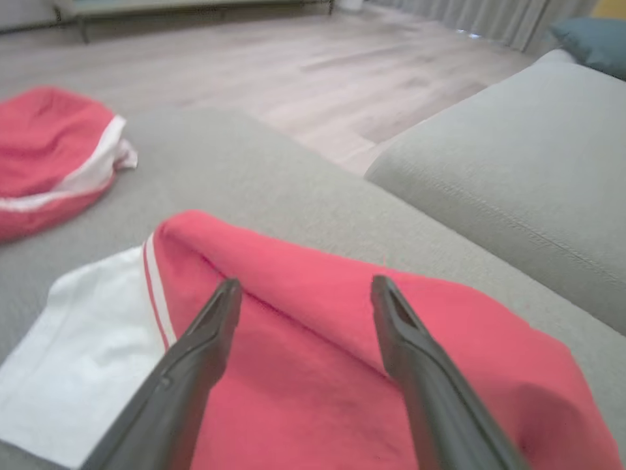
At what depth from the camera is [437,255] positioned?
295 mm

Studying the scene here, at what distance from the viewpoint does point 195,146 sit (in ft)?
1.223

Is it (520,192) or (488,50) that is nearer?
(520,192)

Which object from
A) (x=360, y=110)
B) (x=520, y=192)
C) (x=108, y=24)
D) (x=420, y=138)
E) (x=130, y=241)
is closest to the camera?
(x=130, y=241)

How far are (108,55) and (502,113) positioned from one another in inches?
67.82

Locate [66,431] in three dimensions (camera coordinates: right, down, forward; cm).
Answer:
(-12.9, 10.2, 15.1)

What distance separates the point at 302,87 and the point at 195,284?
1.566 metres

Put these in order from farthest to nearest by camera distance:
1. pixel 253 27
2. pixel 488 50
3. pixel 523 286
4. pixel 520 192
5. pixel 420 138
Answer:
1. pixel 488 50
2. pixel 253 27
3. pixel 420 138
4. pixel 520 192
5. pixel 523 286

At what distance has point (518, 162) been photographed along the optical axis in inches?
19.26

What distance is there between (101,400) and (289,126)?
1.207 meters

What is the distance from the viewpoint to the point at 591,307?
0.391 meters

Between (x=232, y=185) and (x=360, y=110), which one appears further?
(x=360, y=110)

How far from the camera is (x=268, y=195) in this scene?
318 mm

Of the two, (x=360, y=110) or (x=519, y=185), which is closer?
(x=519, y=185)

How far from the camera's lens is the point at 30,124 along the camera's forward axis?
12.36 inches

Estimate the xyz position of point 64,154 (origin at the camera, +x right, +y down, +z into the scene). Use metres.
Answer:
(-0.225, -0.073, 0.284)

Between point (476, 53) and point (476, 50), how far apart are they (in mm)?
132

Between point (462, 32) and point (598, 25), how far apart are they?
2.158 m

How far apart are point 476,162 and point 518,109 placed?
10.67 inches

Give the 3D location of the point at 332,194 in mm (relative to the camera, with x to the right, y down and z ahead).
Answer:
(21, -41, 340)

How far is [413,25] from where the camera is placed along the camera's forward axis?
293.0 cm

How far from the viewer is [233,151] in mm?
377

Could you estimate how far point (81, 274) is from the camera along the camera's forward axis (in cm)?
20.4
